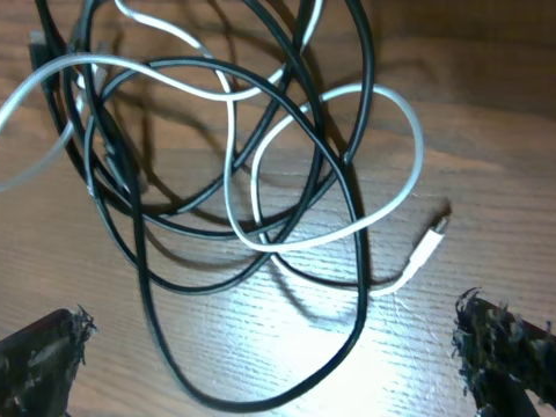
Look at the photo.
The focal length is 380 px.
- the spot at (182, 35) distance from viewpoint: 17.9 centimetres
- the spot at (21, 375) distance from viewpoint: 7.1 centimetres
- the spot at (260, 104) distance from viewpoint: 18.1 centimetres
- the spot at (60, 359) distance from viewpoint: 8.5 centimetres
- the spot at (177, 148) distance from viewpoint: 19.9 centimetres
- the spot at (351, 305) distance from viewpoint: 18.8 centimetres
